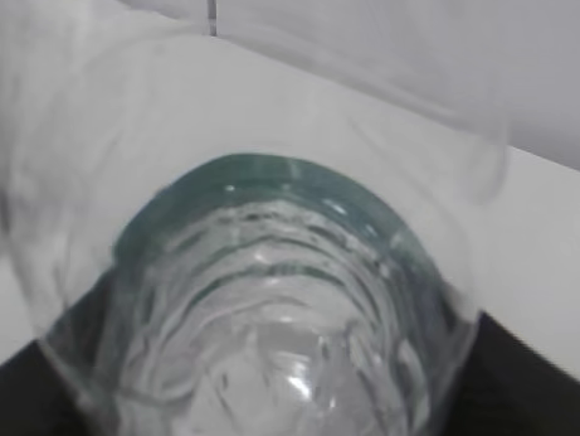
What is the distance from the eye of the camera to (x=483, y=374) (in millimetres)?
80

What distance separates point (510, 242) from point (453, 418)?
0.793 ft

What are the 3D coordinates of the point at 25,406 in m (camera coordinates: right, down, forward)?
(-0.031, 0.022, 0.074)

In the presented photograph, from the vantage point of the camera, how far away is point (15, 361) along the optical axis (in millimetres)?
85

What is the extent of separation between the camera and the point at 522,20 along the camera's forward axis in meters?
0.346

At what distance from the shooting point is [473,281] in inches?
11.53

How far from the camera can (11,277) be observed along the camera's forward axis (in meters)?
0.294

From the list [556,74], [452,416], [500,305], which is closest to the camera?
[452,416]

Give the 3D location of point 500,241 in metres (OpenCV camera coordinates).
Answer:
(0.104, 0.011, 0.313)

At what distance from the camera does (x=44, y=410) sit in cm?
7.3

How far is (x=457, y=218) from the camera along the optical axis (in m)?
0.321

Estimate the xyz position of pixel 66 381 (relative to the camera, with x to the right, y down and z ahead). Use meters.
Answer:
(-0.028, 0.020, 0.079)

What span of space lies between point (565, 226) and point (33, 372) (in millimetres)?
297

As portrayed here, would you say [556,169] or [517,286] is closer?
[517,286]

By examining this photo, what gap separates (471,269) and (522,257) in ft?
0.092

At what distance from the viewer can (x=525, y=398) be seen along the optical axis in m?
0.075

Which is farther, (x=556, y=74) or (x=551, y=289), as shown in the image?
(x=556, y=74)

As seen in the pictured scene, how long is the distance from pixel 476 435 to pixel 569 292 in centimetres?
23.6

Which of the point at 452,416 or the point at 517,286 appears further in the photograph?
the point at 517,286

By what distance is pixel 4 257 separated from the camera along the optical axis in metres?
0.303

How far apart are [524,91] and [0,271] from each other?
303mm

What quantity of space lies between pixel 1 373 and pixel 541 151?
1.173ft

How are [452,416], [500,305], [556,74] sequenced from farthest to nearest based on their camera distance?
1. [556,74]
2. [500,305]
3. [452,416]
